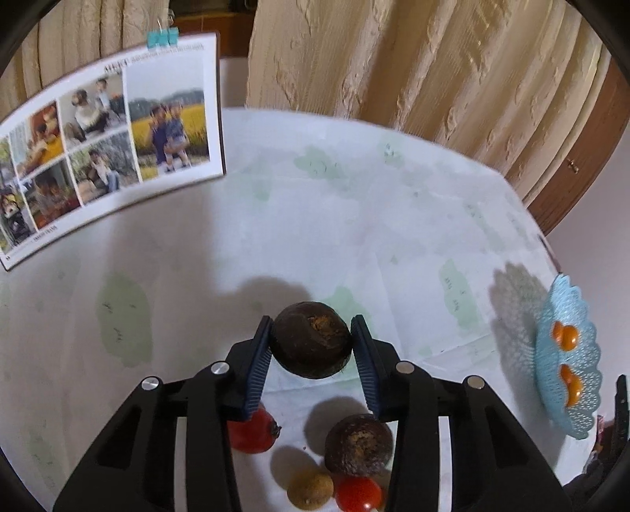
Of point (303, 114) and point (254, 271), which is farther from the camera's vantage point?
point (303, 114)

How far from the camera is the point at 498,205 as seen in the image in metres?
0.33

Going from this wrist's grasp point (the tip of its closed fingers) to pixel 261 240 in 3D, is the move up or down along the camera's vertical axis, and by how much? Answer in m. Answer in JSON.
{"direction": "up", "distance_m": 0.050}

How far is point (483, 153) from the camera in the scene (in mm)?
587

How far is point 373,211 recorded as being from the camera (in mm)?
229

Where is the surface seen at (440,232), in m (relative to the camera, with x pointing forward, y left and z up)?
(0.236, -0.138, 0.030)

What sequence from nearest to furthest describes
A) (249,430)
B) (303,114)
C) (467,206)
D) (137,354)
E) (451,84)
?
(249,430) < (137,354) < (303,114) < (467,206) < (451,84)

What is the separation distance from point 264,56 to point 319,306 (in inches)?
18.91

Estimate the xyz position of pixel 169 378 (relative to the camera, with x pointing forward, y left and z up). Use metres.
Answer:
(0.115, 0.086, -0.071)

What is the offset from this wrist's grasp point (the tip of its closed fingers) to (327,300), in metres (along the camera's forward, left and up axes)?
(0.037, -0.011, 0.007)

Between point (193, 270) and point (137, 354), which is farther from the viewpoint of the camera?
point (193, 270)

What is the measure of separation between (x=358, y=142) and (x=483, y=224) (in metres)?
0.21

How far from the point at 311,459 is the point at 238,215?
7.32 inches

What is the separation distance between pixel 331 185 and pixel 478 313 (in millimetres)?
195

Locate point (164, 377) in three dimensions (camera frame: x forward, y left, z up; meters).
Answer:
(0.114, 0.089, -0.071)

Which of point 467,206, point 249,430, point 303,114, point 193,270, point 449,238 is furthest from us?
point 467,206

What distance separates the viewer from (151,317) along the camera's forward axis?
0.13 meters

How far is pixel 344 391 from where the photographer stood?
135mm

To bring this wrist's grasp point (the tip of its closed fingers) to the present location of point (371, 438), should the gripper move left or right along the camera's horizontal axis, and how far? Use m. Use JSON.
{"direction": "right", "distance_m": 0.032}

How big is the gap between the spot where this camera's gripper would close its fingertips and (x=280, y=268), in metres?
0.06

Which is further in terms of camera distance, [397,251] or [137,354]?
[397,251]

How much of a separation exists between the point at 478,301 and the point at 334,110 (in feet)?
1.41

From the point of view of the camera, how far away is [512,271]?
0.786 ft

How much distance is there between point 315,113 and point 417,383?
0.53 metres

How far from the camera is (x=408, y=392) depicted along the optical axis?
0.06 m

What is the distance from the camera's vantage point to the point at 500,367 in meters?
0.16

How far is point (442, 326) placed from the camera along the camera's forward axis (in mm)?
174
